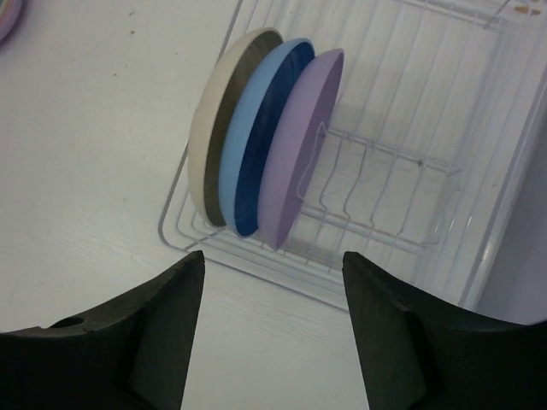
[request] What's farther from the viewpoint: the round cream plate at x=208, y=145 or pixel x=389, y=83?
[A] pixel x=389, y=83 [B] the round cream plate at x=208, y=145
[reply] [A] pixel x=389, y=83
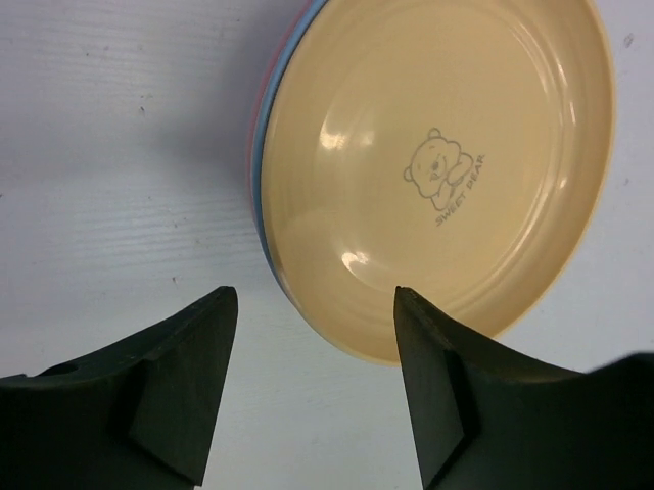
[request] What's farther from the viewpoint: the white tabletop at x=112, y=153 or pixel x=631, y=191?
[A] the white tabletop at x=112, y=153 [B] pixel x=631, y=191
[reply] [B] pixel x=631, y=191
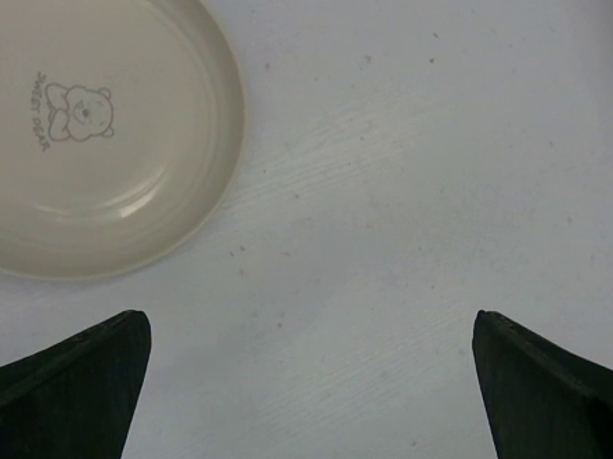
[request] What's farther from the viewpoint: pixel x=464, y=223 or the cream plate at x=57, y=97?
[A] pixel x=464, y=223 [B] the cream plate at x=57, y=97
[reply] [A] pixel x=464, y=223
